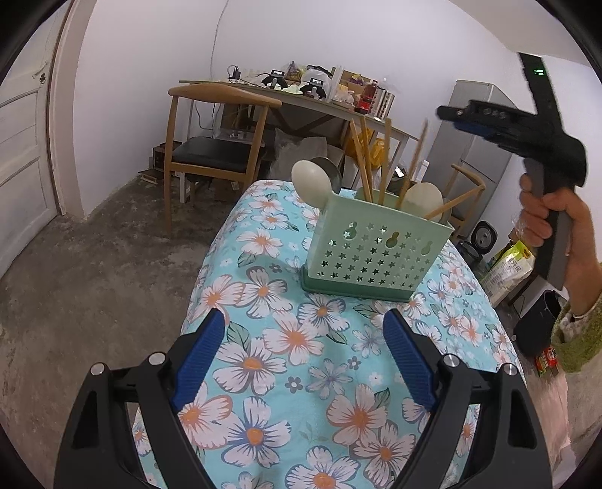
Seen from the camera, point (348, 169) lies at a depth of 186.0 centimeters.
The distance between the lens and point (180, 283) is 82.9 centimeters.
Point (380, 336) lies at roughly 27.2 centimeters from the camera.
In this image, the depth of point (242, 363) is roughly 20.2 centimeters.
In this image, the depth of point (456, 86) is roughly 154.7 centimeters.
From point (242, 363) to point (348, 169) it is 190.9 centimeters.
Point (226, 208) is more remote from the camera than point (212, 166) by 50.6 centimeters.
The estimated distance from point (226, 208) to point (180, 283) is 62.1 centimeters.
